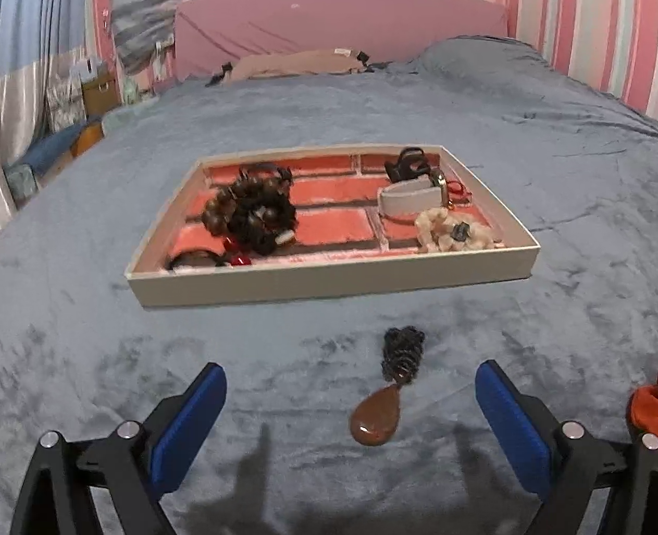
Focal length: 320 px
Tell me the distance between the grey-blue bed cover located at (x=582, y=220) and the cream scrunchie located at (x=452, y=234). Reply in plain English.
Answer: Going straight from the grey-blue bed cover located at (x=582, y=220) to the cream scrunchie located at (x=452, y=234) covers 22.0 centimetres.
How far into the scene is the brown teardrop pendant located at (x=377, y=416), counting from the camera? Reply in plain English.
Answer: The z-distance from the camera to the brown teardrop pendant located at (x=377, y=416) is 15.6 centimetres.
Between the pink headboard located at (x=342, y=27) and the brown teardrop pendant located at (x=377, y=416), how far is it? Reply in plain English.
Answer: As the crow flies, the brown teardrop pendant located at (x=377, y=416) to the pink headboard located at (x=342, y=27) is 189.7 centimetres.
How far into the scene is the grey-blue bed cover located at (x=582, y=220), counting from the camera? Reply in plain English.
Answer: The grey-blue bed cover located at (x=582, y=220) appears at a camera distance of 31.6 centimetres.
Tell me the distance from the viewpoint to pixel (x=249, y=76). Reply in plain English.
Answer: Pixel (x=249, y=76) appears at a camera distance of 128.1 centimetres.
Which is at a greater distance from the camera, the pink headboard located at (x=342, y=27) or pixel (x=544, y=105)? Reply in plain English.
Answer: Of the pair the pink headboard located at (x=342, y=27) and pixel (x=544, y=105), the one farther out is the pink headboard located at (x=342, y=27).
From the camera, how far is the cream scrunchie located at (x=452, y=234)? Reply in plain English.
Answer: The camera depth at the cream scrunchie located at (x=452, y=234) is 27.4 centimetres.
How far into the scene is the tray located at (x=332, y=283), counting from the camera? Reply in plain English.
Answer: The image puts the tray located at (x=332, y=283) at a depth of 22.7 centimetres.
